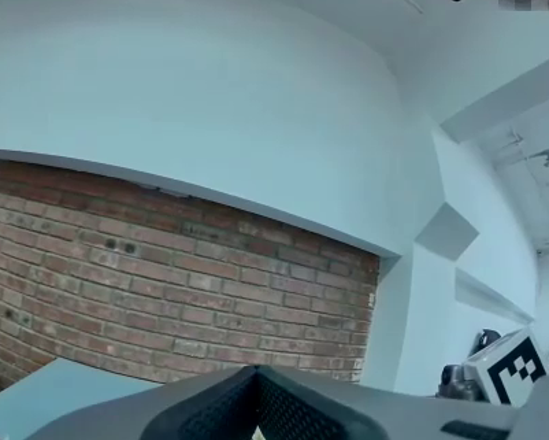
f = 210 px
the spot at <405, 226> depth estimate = 87.6 centimetres
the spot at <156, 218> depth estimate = 65.9 centimetres
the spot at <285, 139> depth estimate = 77.4 centimetres
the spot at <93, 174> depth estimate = 61.6 centimetres
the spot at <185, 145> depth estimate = 63.1 centimetres
